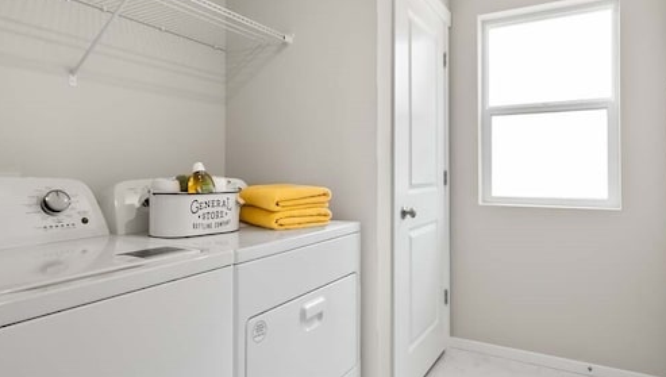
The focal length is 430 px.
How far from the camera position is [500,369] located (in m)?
2.45

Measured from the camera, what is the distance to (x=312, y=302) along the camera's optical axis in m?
1.42

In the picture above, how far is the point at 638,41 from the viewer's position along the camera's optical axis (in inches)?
86.3

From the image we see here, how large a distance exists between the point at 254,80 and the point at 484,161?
150 cm

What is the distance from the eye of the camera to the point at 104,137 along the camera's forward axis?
63.7 inches

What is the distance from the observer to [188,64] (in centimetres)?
194

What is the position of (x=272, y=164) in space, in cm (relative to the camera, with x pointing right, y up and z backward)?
(-28, 12, -200)

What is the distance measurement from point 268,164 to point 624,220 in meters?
1.89

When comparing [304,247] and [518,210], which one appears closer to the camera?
[304,247]

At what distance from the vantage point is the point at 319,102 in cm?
188

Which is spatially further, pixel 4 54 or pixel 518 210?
pixel 518 210

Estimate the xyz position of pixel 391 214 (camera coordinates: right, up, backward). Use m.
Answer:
(0.26, -0.11, -1.89)

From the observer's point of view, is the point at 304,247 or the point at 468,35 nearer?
the point at 304,247

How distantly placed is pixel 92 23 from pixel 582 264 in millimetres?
2619

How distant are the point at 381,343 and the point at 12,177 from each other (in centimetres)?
143

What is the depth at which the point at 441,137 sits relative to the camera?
254cm

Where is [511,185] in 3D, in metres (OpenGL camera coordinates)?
(1.10, 0.02, -2.62)

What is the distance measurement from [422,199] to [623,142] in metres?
1.13

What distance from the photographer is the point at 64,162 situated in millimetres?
1494

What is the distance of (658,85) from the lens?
84.7 inches

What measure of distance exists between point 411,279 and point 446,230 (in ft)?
2.06

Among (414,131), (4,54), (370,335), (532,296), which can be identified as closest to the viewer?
(4,54)

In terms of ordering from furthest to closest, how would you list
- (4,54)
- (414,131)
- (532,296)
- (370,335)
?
(532,296) > (414,131) > (370,335) > (4,54)
